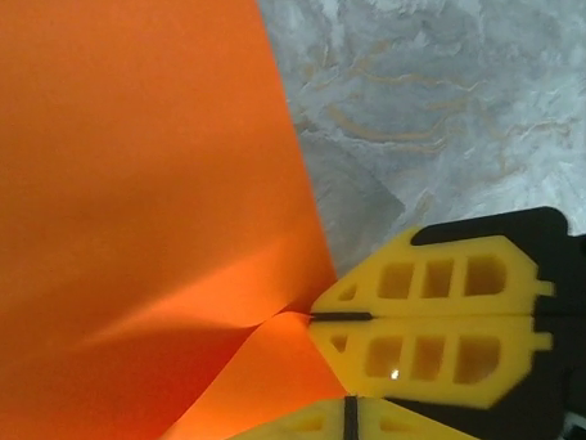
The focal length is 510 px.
(1) Estimate the camera's range to the point at <532, 359>. [centimetres] Tell me briefly.
Solution: Depth: 9.3cm.
(2) I want to know how far the point at <476, 171> is from the camera. [centimetres] Tell me briefly.
Solution: About 18.0cm.
(3) What's the camera's distance to the point at <37, 436>, in centimetres? Tell me briefly.
Solution: Estimated at 10.3cm.
(4) camera to the point at <264, 386> distance pls
[centimetres] Answer in a sentence.
Solution: The camera is 12.6cm from the point at <264, 386>.
(5) The point at <264, 386> to the point at <532, 359>, how far, in centimetres? Tell me briefly.
Solution: Close to 6.5cm.
(6) Measure the point at <7, 344> to the point at <476, 171>, straight line. [centimetres] Tell me briefly.
Solution: Roughly 15.1cm.
